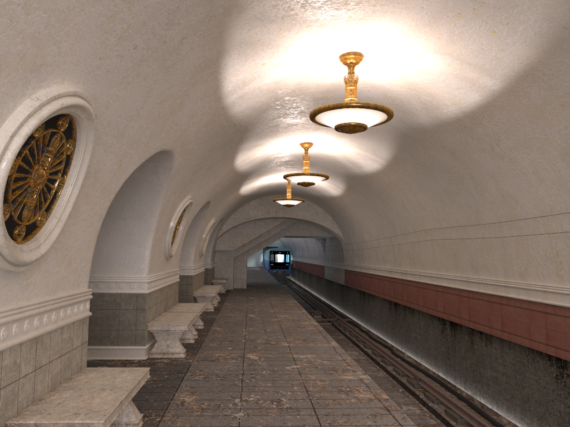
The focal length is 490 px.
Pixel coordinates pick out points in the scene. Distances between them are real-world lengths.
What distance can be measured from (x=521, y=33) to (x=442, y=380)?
7830 mm

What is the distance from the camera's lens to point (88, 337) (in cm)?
730

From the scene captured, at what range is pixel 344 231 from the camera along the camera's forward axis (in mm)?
19674

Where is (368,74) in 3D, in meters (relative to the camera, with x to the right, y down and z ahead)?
(1.11, -1.85, 6.59)

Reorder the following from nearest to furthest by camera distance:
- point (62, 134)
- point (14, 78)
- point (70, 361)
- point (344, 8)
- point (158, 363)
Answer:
1. point (14, 78)
2. point (62, 134)
3. point (70, 361)
4. point (344, 8)
5. point (158, 363)

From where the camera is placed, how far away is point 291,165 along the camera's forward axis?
13.6 metres

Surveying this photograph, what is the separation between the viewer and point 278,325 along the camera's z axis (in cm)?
1097

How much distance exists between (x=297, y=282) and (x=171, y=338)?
35.7 meters

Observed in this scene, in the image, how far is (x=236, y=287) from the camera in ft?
73.3

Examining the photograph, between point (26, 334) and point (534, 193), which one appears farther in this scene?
point (534, 193)

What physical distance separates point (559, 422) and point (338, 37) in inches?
226

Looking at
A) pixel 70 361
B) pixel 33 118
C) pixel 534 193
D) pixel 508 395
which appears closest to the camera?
pixel 33 118

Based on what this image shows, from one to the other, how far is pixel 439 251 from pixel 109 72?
8490 millimetres

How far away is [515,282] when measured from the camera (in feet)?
24.6

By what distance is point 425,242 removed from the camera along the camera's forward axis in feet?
36.7

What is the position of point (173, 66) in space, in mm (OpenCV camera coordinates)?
(-975, -1281, 4311)

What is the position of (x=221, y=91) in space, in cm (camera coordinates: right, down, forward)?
(-75, -143, 578)

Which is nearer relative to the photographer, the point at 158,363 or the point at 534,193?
the point at 534,193

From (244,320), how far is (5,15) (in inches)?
397

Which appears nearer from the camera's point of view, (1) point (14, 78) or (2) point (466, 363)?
(1) point (14, 78)

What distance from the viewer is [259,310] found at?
45.3ft

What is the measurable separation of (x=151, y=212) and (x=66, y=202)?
3711mm

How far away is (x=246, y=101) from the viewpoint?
6.73 metres
